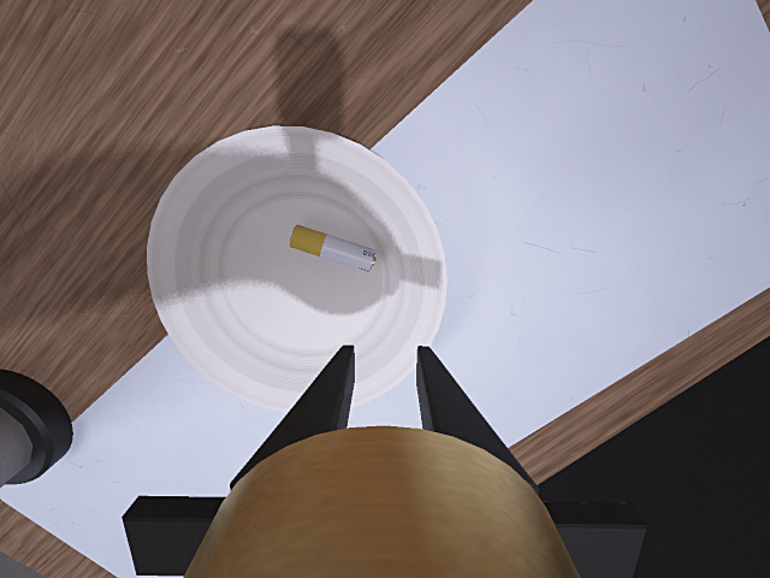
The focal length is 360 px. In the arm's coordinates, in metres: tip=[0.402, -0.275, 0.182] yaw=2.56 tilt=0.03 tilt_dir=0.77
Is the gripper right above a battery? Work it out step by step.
Battery: at (332, 248)
Spot straight below the gripper: (387, 295)
Error right in the image: about -0.032 m
Error up in the image: about 0.033 m
Image right, in the arm's axes = (cos(yaw), sin(yaw)) = (cos(2.56), sin(2.56)) = (-0.836, 0.549)
Image up, in the arm's axes = (-sin(yaw), cos(yaw)) = (-0.549, -0.836)
Move = error right * image right + error up * image up = -0.032 * (-0.836, 0.549) + 0.033 * (-0.549, -0.836) = (0.009, -0.045) m
Goal = tip + move = (0.402, -0.275) + (0.009, -0.045) = (0.411, -0.320) m
Length of the move = sqrt(0.009^2 + (-0.045)^2) = 0.046 m
Lined up (within 0.02 m)? 0.046 >= 0.02, so no
